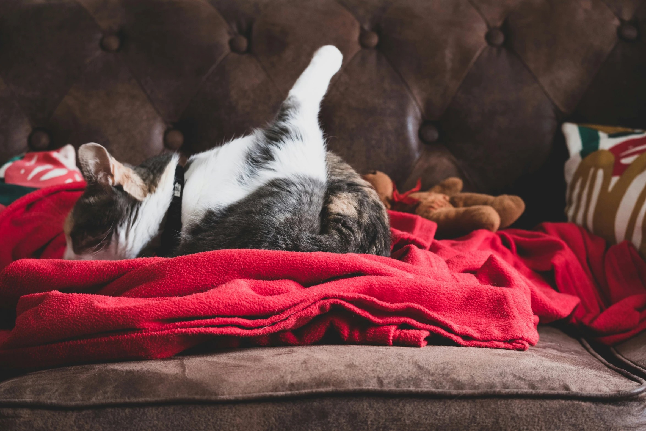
The range from the camera to the brown stuffed animal toy is 78 centimeters.
Measured point to point, the brown stuffed animal toy located at column 449, row 205 and the cat located at column 234, row 192 are 34 centimeters apart.
